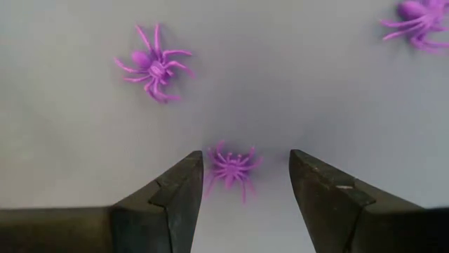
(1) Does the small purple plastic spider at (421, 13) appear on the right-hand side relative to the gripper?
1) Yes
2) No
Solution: 1)
